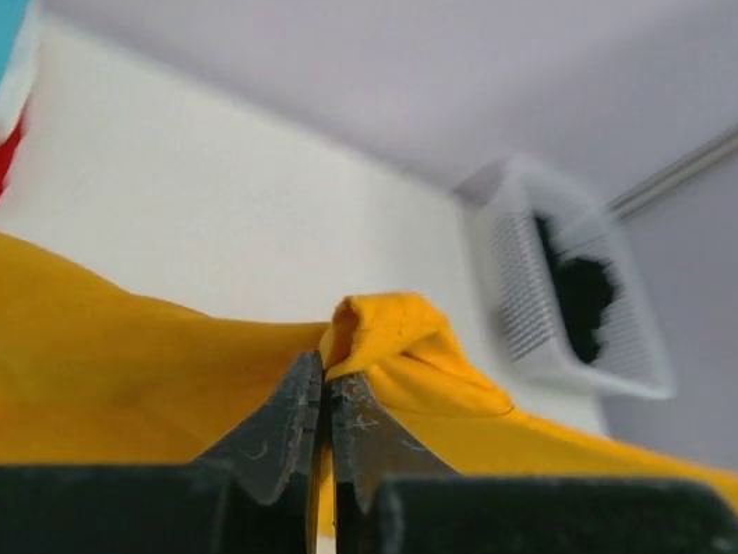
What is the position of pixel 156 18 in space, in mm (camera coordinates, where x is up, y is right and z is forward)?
(283, -234, 649)

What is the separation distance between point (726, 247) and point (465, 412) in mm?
899

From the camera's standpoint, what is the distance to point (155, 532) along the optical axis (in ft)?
0.102

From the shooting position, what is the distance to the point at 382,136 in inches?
33.16

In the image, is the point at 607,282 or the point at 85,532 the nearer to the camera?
the point at 85,532

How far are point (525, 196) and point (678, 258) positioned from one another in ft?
0.833

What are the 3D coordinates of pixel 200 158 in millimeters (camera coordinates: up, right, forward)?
(132, -190, 663)

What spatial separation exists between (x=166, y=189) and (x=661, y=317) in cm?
75.6

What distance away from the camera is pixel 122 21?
64.5 cm

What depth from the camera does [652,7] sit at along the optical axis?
716 millimetres

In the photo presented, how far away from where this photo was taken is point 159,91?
0.673 meters

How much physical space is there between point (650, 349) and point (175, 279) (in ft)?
2.301

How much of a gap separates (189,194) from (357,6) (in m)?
0.279

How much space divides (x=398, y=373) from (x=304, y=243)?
563mm

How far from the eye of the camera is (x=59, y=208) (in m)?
0.524

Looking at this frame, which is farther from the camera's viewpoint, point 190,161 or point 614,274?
point 614,274

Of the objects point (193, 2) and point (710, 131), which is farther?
point (710, 131)

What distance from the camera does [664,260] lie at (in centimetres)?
96.9

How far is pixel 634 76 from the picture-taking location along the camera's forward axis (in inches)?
31.54

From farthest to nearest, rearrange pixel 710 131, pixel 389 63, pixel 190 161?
pixel 710 131 > pixel 389 63 > pixel 190 161

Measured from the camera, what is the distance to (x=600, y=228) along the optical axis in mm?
1027

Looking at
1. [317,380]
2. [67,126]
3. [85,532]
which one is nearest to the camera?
[85,532]

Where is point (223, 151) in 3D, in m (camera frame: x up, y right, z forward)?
(0.146, -0.170, 0.692)
